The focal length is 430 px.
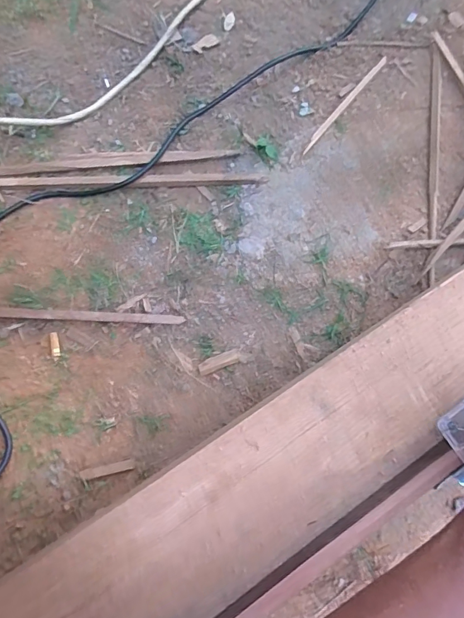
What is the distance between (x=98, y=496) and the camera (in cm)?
47.4

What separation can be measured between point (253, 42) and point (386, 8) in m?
0.206

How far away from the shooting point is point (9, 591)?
1.213 feet

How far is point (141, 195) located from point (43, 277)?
0.163 meters

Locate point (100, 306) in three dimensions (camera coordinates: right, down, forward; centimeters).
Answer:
(-15.7, -0.2, 51.9)

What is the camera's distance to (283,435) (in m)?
0.412

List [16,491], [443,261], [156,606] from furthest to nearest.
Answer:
1. [443,261]
2. [16,491]
3. [156,606]

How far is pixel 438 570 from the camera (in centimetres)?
27.4

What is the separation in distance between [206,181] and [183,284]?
14.7 centimetres

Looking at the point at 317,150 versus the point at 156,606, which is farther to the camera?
the point at 317,150

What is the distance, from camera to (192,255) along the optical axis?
548 millimetres

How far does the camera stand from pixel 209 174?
22.87 inches

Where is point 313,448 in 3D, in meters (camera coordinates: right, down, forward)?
(0.079, 0.137, 0.409)

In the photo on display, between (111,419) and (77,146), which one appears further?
(77,146)

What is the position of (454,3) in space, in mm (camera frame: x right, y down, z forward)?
(334, -459, 656)

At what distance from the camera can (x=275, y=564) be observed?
15.09 inches

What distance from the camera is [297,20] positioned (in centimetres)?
65.6

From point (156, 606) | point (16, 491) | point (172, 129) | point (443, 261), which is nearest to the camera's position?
point (156, 606)

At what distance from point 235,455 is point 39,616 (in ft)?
0.712

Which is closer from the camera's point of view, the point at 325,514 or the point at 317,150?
the point at 325,514

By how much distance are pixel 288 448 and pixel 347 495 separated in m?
0.071

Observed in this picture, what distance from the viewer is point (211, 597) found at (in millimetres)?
375

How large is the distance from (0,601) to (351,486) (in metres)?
0.329
